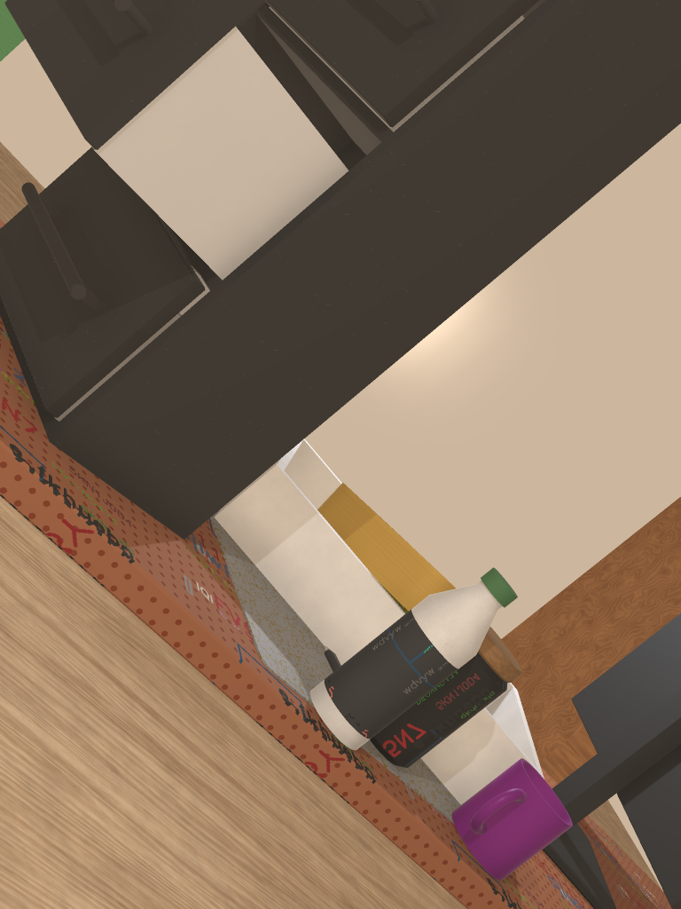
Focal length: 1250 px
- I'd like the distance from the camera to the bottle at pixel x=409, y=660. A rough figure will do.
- Looks like 38 in.
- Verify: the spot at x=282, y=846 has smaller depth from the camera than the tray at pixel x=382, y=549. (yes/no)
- No.
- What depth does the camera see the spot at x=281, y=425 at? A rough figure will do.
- The depth is 38 in.
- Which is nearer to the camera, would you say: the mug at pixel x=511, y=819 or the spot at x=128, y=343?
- The nearer one is the spot at x=128, y=343.
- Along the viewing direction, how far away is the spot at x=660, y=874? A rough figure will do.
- I'd say 48 in.
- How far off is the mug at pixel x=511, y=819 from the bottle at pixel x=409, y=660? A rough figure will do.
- About 8 in apart.
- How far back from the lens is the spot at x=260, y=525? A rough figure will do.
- Estimated at 45 in.
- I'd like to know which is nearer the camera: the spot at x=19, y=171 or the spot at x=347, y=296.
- The spot at x=347, y=296 is nearer the lens.
